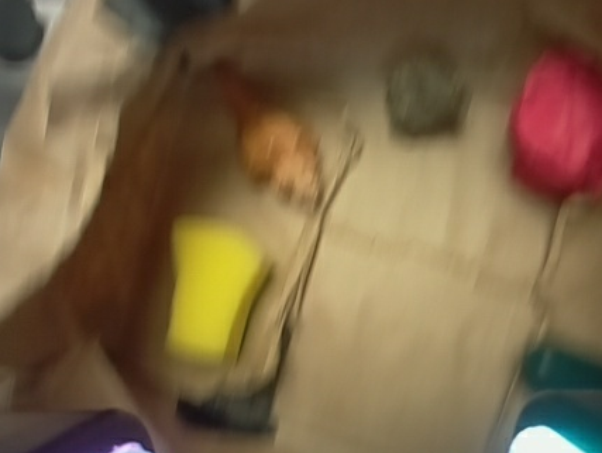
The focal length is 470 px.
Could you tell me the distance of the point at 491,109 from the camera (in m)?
0.22

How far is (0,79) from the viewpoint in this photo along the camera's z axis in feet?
0.97

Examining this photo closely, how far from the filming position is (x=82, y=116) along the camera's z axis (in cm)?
14.4

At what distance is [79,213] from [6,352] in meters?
0.04

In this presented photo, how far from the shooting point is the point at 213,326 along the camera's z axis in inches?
7.45

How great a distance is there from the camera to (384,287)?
214 mm

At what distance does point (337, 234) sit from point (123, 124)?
0.11 meters

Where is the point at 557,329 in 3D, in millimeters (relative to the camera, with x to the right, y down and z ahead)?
(113, 45, 196)

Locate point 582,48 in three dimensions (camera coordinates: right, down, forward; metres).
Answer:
(0.107, -0.068, 0.174)

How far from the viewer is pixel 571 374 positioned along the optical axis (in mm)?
171

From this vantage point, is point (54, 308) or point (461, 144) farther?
point (461, 144)

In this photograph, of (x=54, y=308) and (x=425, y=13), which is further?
(x=425, y=13)

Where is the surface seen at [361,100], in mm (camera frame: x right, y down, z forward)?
(29, -61, 231)

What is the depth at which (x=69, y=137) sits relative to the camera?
0.465ft

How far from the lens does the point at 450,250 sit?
0.21 meters

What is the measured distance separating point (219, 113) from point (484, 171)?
0.435 ft

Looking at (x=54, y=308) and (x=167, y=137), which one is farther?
(x=167, y=137)

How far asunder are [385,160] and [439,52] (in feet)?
0.17

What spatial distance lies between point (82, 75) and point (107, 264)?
0.11 meters

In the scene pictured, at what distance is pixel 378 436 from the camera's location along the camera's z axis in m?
0.20

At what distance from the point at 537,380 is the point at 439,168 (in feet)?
0.34
